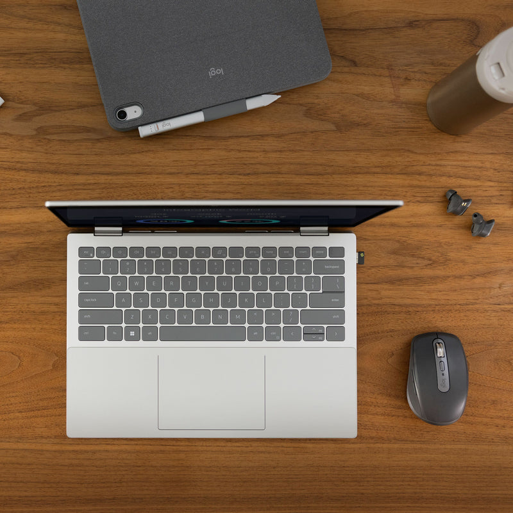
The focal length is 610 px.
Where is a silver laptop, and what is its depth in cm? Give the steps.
Position in the image: (213, 319)
Edge pixels: (69, 326), (354, 308)
Apparent size = √((354 − 69)² + (326 − 308)²) = 286 px
True size ≈ 31.1 cm
Distance = focal length × true size / apparent size = 610 × 31.1 / 286 = 66.3 cm
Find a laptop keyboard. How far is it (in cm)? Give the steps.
Position in the image: (211, 294)
Edge pixels: (78, 294), (344, 294)
Apparent size = 344 − 78 = 266 px
True size ≈ 28.8 cm
Distance = focal length × true size / apparent size = 610 × 28.8 / 266 = 66.0 cm
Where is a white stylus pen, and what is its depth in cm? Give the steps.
Position in the image: (208, 115)
Edge pixels: (139, 133), (280, 97)
Apparent size = √((280 − 139)² + (133 − 97)²) = 146 px
True size ≈ 15.6 cm
Distance = focal length × true size / apparent size = 610 × 15.6 / 146 = 65.2 cm
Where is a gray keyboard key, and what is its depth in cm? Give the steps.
Position in the image: (203, 333)
Edge pixels: (160, 333), (245, 333)
Apparent size = 245 − 160 = 85 px
True size ≈ 9.2 cm
Distance = focal length × true size / apparent size = 610 × 9.2 / 85 = 66.0 cm
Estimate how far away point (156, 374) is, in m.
0.662
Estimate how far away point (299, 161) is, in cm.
67.5
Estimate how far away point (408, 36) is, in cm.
67.5
